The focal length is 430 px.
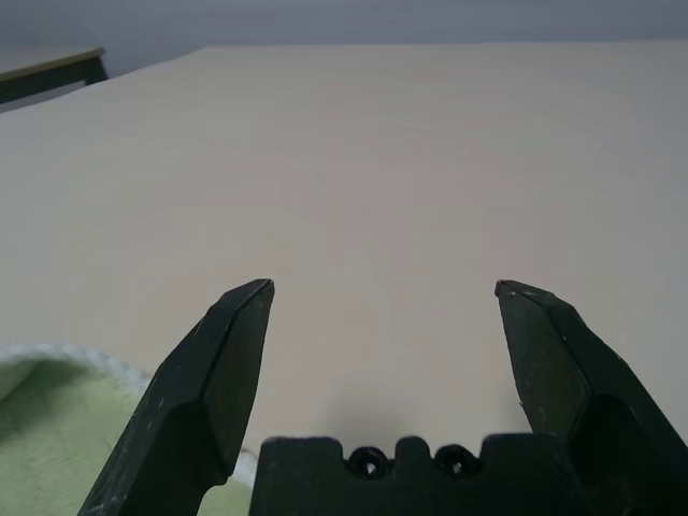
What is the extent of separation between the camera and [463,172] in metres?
0.362

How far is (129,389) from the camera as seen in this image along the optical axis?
19.5 cm

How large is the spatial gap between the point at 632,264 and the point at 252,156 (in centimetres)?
33.7

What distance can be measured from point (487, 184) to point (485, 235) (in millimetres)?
79

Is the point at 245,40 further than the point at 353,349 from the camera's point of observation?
Yes

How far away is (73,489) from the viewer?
0.526 feet

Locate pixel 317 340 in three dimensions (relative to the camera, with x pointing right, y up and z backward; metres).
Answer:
(-0.010, -0.041, -0.216)

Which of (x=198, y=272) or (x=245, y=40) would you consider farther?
(x=245, y=40)

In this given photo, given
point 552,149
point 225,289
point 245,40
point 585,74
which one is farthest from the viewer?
point 245,40

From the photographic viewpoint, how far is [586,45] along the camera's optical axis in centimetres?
72.0

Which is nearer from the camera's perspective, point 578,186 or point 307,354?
point 307,354

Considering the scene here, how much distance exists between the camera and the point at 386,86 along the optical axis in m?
0.609

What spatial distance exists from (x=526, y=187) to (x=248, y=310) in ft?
0.964

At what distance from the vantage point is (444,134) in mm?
437

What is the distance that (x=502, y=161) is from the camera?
1.228 ft

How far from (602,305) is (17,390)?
0.290 metres

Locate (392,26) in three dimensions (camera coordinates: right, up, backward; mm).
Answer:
(112, 467, -839)

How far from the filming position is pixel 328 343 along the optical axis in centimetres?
21.3

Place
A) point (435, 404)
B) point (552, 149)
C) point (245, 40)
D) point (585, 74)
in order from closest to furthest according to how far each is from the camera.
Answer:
point (435, 404)
point (552, 149)
point (585, 74)
point (245, 40)

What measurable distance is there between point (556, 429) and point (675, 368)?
0.477 feet

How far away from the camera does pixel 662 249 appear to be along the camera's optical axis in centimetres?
25.5

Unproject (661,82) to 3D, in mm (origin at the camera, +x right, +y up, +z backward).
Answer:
(411, 225, -529)

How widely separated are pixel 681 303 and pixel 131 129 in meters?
0.583
